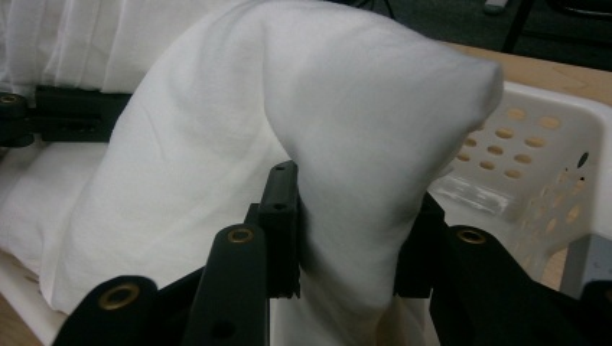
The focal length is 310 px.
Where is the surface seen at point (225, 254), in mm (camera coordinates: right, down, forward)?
(-15, 16, 61)

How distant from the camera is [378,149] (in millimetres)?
63

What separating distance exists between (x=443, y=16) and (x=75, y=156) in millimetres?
1446

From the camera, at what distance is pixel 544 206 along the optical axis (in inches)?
6.44

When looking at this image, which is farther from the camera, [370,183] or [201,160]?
[201,160]

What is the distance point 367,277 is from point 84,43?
0.141 metres

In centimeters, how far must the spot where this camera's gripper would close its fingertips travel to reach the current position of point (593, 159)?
11.7

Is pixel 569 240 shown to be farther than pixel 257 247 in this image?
Yes

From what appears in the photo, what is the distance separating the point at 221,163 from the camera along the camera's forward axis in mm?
94

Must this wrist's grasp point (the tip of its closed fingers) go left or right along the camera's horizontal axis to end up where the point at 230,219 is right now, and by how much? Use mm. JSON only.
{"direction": "left", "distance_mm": 32}

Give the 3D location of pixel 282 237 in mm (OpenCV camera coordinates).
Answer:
(-5, 15, 71)

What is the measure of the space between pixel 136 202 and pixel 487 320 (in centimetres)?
9.9

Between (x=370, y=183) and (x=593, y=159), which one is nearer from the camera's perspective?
(x=370, y=183)

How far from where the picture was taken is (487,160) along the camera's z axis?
0.643 ft

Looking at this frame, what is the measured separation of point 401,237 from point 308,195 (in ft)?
0.078

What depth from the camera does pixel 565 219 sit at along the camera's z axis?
0.445 feet

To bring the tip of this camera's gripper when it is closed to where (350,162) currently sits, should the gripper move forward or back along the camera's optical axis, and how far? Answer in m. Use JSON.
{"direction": "back", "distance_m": 0.045}

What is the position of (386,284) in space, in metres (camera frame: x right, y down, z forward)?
(0.019, 0.026, 0.074)

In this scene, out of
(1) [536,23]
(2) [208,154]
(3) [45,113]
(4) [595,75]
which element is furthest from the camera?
(1) [536,23]

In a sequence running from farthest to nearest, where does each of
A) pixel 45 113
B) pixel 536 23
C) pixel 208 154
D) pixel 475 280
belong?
pixel 536 23 → pixel 45 113 → pixel 208 154 → pixel 475 280

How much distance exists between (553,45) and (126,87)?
1.337m

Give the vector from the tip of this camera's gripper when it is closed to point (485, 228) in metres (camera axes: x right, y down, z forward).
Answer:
(0.106, 0.029, 0.087)

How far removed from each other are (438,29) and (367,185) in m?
1.397

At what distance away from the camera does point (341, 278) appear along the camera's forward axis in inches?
2.97

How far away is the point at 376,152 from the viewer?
0.063 metres

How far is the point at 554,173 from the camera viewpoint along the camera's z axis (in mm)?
165

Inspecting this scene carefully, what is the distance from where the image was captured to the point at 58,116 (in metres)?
0.117
